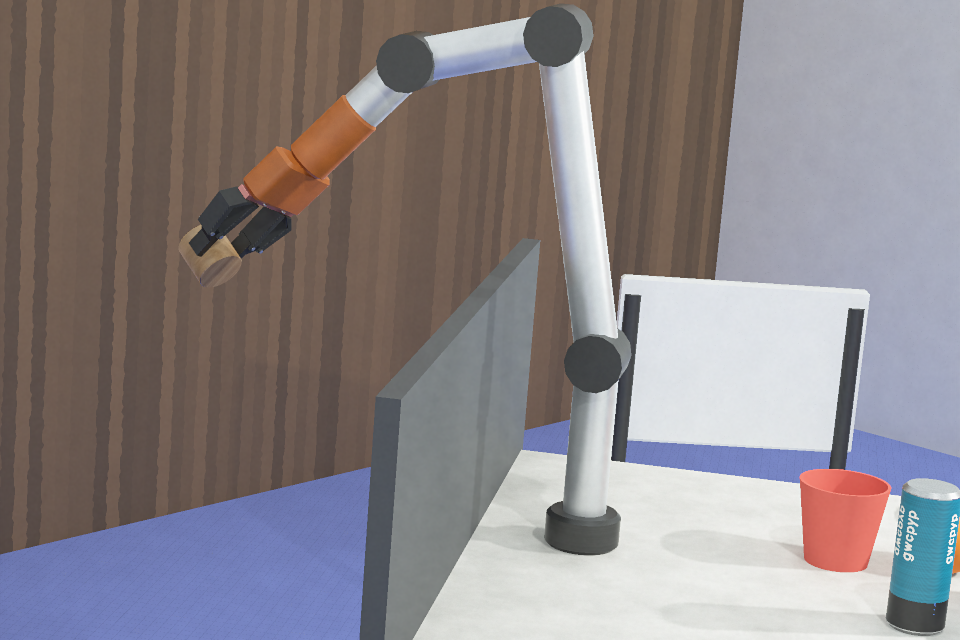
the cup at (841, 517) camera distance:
193cm
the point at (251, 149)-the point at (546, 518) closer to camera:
the point at (546, 518)
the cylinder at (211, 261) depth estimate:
197cm
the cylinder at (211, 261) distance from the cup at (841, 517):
66cm
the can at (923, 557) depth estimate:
178cm
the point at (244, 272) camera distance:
461cm
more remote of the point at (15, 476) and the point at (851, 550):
the point at (15, 476)
